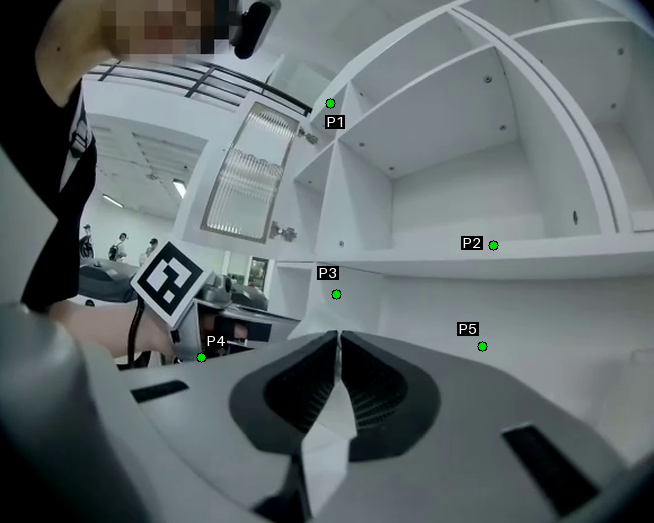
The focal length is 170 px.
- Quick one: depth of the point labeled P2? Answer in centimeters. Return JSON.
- {"value_cm": 10.9}
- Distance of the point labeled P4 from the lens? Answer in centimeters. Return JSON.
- {"value_cm": 12.8}
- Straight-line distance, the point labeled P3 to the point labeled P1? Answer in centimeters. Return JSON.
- {"value_cm": 72.6}
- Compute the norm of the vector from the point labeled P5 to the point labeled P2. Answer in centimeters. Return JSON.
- {"value_cm": 29.7}
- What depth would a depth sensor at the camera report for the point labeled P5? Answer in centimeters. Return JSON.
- {"value_cm": 25.3}
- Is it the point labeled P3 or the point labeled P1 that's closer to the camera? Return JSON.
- {"value": "point labeled P3"}
